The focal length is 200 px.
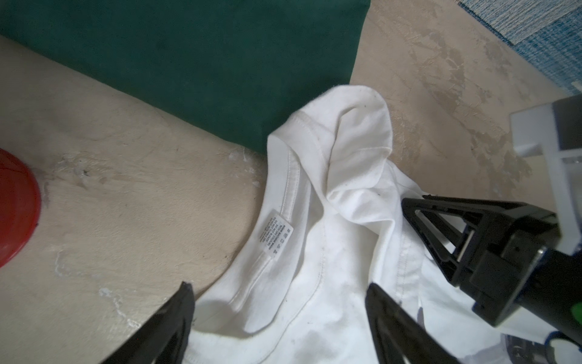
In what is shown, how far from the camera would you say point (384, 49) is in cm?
26.4

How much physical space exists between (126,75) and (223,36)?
0.084 m

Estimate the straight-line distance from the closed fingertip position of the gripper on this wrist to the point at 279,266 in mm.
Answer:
79

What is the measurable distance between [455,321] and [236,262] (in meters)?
0.251

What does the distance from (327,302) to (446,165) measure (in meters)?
0.224

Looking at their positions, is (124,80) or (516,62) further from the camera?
(516,62)

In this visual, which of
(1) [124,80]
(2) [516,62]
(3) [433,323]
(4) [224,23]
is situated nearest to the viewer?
(1) [124,80]

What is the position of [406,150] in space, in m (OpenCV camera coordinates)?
(0.156, -0.030, 0.250)

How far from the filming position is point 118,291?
15.6 cm

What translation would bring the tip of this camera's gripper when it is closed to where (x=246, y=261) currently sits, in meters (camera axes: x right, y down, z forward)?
(-0.028, 0.018, 0.082)

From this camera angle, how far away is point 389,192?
18.7cm

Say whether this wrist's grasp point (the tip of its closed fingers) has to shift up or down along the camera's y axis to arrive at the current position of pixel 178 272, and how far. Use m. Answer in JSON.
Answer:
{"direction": "down", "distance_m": 0.023}

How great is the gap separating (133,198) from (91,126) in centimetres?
6.5

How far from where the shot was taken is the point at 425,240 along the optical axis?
0.647ft

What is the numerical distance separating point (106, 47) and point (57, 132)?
74 millimetres

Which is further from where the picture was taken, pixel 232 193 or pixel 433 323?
pixel 433 323

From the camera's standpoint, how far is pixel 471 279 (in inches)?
5.98

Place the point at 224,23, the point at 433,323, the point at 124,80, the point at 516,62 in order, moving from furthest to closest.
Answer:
1. the point at 516,62
2. the point at 433,323
3. the point at 224,23
4. the point at 124,80

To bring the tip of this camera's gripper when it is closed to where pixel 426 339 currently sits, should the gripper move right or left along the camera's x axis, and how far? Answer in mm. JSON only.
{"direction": "right", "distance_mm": 45}

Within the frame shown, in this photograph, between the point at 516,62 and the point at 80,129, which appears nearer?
the point at 80,129

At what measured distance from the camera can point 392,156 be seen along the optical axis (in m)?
0.242

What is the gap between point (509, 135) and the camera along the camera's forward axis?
1.010 feet

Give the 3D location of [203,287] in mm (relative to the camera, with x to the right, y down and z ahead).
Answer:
(-65, 88, 172)

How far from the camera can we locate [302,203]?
0.601 feet

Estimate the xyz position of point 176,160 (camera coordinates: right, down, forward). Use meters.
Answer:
(-0.091, -0.013, 0.179)

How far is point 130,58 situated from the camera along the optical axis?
6.03 inches

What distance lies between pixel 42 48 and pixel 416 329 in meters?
0.263
